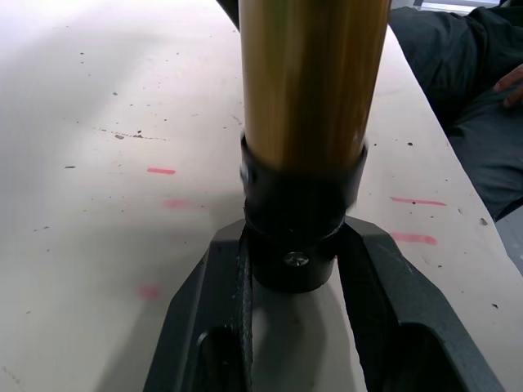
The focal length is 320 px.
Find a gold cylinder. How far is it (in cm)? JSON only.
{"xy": [307, 138], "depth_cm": 6.1}
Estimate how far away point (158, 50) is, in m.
0.192
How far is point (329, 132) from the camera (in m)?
0.060
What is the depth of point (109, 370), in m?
0.075
